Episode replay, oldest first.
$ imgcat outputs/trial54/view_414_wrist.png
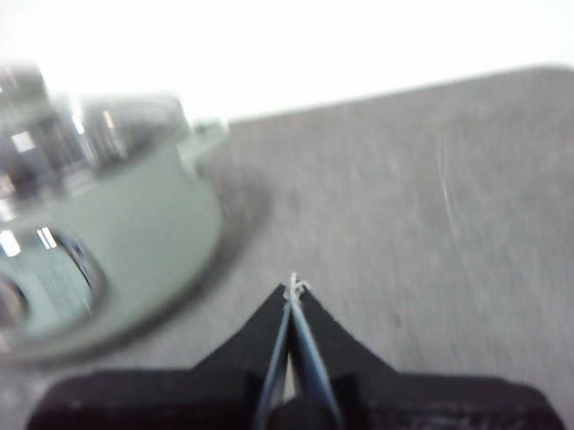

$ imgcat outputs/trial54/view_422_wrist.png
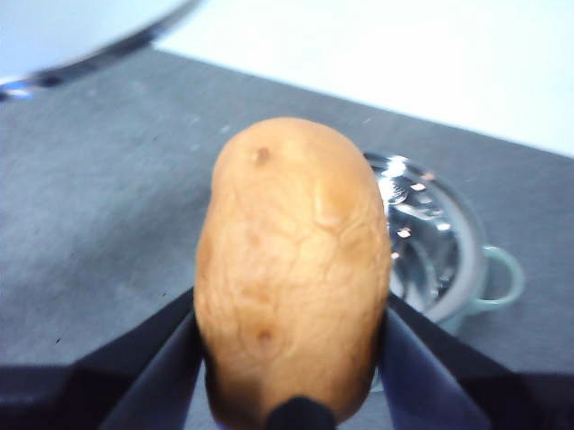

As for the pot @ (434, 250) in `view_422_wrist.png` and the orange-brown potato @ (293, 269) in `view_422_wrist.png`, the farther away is the pot.
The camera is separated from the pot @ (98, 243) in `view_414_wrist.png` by 10.9 inches.
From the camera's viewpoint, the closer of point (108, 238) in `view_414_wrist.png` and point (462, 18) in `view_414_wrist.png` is point (108, 238) in `view_414_wrist.png`.
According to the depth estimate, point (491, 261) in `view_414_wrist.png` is 12.9 inches from the camera.
